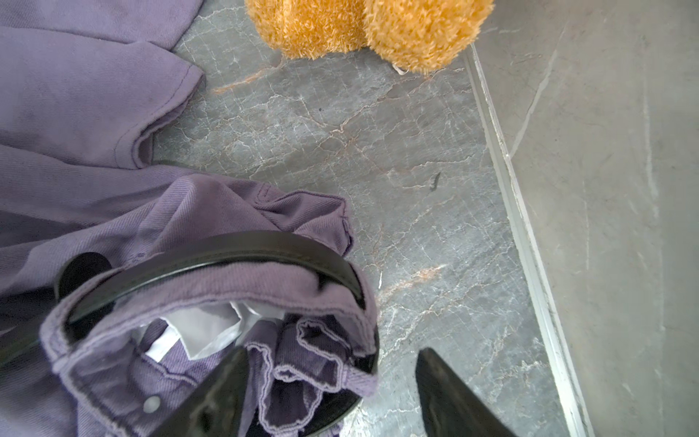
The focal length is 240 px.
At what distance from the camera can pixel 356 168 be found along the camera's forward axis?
0.831 feet

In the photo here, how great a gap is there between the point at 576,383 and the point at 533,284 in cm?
13.8

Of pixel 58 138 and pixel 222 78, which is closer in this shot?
pixel 58 138

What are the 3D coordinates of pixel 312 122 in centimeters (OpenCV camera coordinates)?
(-2.5, -9.4, 25.7)

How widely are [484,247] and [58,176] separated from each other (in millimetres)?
384

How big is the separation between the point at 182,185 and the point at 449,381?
21.7 cm

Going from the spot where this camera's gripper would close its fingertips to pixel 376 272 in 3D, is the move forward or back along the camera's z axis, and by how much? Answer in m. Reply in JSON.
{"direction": "forward", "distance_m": 0.141}

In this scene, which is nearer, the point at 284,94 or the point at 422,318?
the point at 422,318

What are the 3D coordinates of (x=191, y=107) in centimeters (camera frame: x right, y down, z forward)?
(-14.5, -10.4, 24.4)

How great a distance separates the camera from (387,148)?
26.2 centimetres

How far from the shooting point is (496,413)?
224 millimetres

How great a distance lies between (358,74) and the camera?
0.901 ft

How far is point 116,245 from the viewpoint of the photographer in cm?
19.8

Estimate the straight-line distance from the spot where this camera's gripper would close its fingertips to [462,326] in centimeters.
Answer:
19.1

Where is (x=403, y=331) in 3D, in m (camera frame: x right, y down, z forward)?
(0.062, 0.099, 0.228)

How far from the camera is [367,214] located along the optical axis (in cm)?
24.6

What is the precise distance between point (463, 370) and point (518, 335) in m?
0.066

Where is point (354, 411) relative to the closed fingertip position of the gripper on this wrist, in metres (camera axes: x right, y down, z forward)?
(0.014, 0.105, 0.116)

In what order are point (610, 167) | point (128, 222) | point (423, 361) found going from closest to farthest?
point (423, 361), point (128, 222), point (610, 167)

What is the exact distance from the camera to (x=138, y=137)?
20.8 cm

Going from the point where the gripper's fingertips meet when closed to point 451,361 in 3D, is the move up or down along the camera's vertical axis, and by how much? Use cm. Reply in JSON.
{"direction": "down", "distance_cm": 7.4}

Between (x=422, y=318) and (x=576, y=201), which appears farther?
(x=576, y=201)

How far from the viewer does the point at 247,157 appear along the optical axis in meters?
0.241

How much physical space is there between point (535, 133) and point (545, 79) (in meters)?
0.054

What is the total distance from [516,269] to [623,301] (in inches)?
3.81

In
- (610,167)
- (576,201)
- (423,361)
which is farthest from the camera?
(576,201)

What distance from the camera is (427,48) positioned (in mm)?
147
